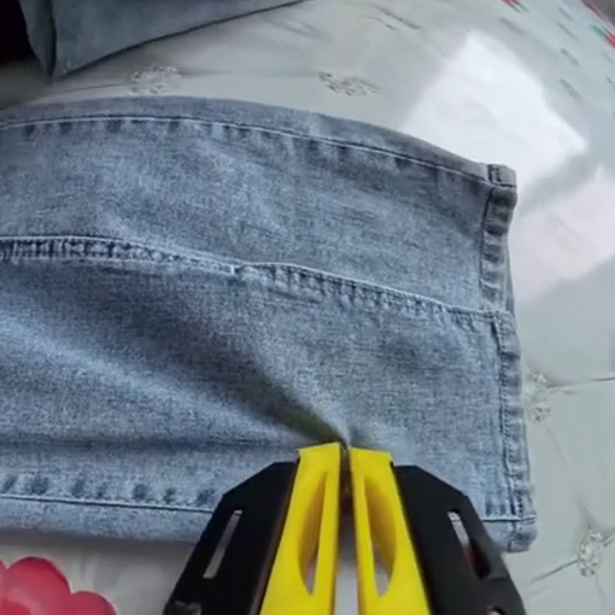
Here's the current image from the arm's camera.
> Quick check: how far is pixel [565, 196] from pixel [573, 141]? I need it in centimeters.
That's roughly 10.7 cm.
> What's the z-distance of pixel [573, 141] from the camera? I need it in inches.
Its depth is about 14.3 in.
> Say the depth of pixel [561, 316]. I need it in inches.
Its depth is about 9.9 in.
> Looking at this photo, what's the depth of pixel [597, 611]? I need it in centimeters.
That's 17.2 cm.
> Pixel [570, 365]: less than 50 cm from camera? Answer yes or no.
Yes.
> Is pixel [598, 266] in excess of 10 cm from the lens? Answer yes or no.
Yes.
